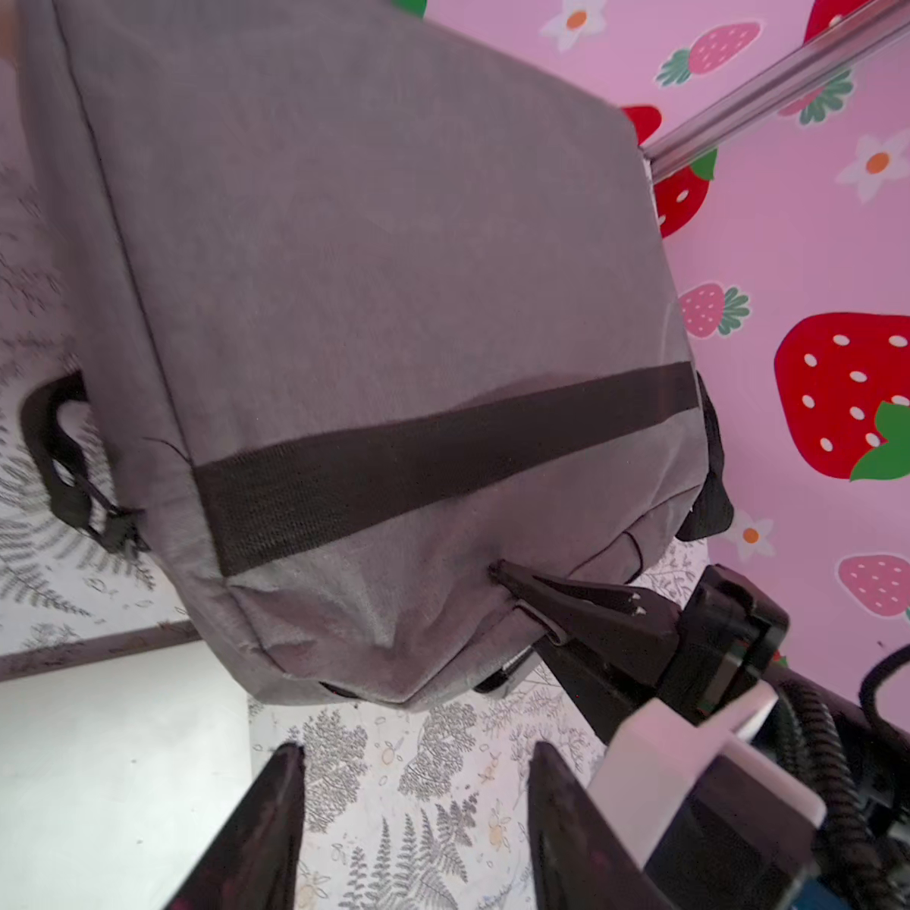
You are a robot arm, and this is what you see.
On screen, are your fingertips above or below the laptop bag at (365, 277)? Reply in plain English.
The fingertips appear below the laptop bag at (365, 277) in the photo.

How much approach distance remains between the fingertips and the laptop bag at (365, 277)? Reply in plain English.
Still 16.7 cm.

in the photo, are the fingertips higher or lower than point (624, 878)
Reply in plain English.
The fingertips are higher in the photo.

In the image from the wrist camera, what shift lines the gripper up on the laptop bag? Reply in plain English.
Move 2.5 cm to the left and 5.8 cm up.

